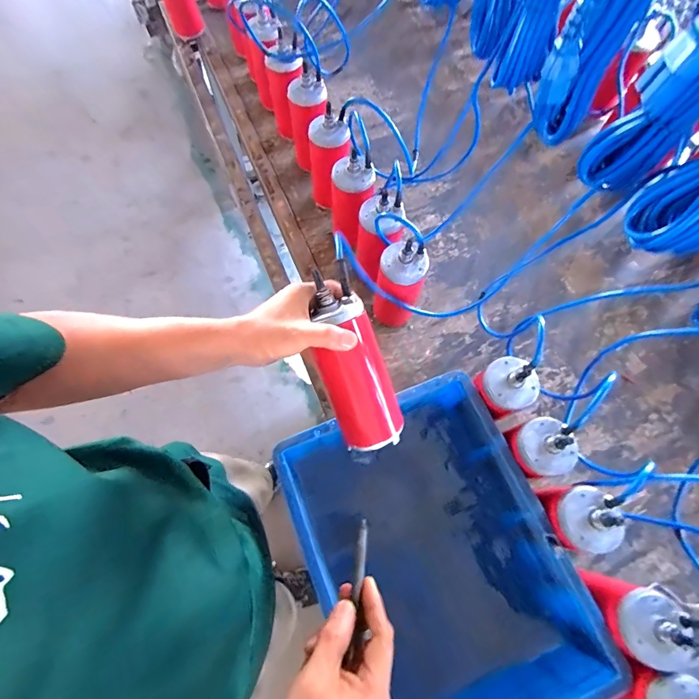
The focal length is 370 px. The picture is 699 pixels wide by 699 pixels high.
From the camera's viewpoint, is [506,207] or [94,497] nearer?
[94,497]

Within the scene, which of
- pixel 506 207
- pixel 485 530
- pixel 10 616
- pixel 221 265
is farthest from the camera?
pixel 221 265

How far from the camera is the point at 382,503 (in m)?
0.60

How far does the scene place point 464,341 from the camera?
2.340 feet

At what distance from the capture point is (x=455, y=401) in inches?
22.04

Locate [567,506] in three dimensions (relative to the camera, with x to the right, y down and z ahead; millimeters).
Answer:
(268, 193, 460)

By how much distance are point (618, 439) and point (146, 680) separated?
0.72 m

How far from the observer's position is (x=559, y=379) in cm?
68.6

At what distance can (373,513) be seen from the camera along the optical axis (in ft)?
1.97

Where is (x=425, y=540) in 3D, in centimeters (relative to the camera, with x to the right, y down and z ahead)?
(11.5, 29.1, 57.0)

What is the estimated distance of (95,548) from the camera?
22.5 cm

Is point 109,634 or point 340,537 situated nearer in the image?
point 109,634

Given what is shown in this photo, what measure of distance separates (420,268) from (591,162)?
241 mm

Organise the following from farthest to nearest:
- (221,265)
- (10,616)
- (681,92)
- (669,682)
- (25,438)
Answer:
(221,265), (669,682), (681,92), (25,438), (10,616)

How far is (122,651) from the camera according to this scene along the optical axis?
0.716 feet

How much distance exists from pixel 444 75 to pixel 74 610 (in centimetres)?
127.2

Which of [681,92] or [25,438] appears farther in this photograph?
[681,92]

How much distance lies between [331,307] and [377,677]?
0.34 meters

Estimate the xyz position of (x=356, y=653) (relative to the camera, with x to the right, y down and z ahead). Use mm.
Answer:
(6, 273, 336)

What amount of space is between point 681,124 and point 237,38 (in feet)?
3.65

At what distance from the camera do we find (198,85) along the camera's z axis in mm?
935

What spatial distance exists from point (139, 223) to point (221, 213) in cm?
35.9

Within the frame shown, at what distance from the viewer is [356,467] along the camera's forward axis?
61.4 centimetres
